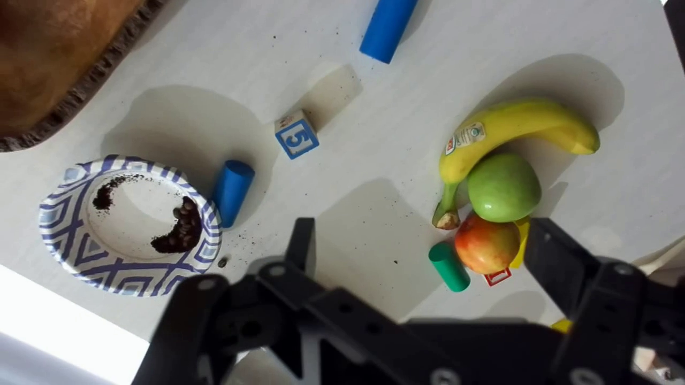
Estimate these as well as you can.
(1) I need the patterned bowl located at (56,228) at the banana located at (514,125). Do I move it left or right in the picture?
Solution: right
(2) Is the letter block located at (296,136) too wide for the fingers, given they open to 1.6 cm?
Solution: Yes.
(3) For moving the banana located at (514,125) to the green cylinder located at (449,266), state the direction in the image: up or down.
Solution: down
(4) In the wrist camera image, does the letter block located at (296,136) need to be moved right or left to be at the green cylinder located at (449,266)?
Solution: right
(5) To get the letter block located at (296,136) over to the red-yellow apple located at (487,244), would it have to go right or left in the image?
Solution: right
(6) left or right: which way does the letter block located at (296,136) go to reach the green apple located at (503,187)?
Solution: right
(7) To bring the green cylinder located at (449,266) over to the green apple located at (503,187), does the robot need to move it down or up in the image?
Solution: up
